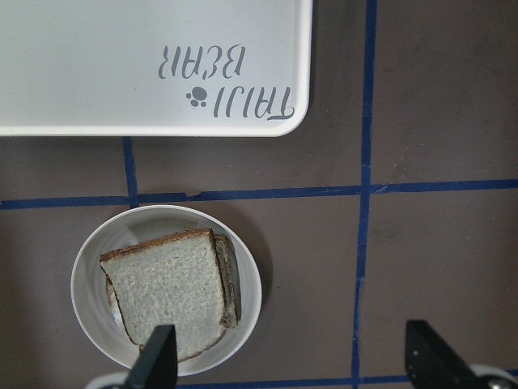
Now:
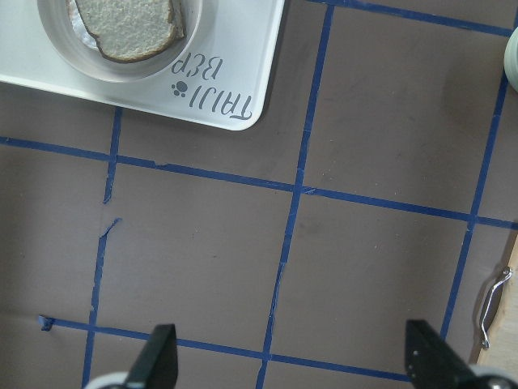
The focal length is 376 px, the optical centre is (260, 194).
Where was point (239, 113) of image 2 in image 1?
[278, 112]
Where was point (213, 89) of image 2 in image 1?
[240, 88]
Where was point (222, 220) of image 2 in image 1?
[280, 244]
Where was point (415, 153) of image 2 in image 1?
[506, 117]
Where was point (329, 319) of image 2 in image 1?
hidden
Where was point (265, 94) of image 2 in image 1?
[307, 81]
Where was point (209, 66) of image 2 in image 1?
[229, 60]
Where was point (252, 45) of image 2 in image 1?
[278, 20]
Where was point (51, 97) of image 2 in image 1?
[38, 140]
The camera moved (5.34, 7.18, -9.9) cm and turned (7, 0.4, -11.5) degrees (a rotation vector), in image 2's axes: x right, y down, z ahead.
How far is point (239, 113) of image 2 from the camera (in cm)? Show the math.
Match in image 1: (278, 112)
Lens distortion: small
Corrected for the turn = (278, 112) rotated by (-7, -0.4, 11.5) degrees = (286, 164)
Disparity in y = 164 - 113 = 51 px
Pixels from centre = 164 - 194 = -30 px
Depth = (focal length * move down - pixels from centre * move ahead) / disparity = (376 * 7.18 - (-30) * (-9.9)) / 51 = (2699.68 - 297) / 51 = 2402.68 / 51 = 47.1 cm
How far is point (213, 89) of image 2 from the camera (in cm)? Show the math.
Match in image 1: (240, 88)
Lens distortion: small
Corrected for the turn = (240, 88) rotated by (-7, -0.4, 11.5) degrees = (254, 134)
Disparity in y = 134 - 89 = 45 px
Pixels from centre = 134 - 194 = -60 px
Depth = (focal length * move down - pixels from centre * move ahead) / disparity = (376 * 7.18 - (-60) * (-9.9)) / 45 = (2699.68 - 594) / 45 = 2105.68 / 45 = 46.8 cm
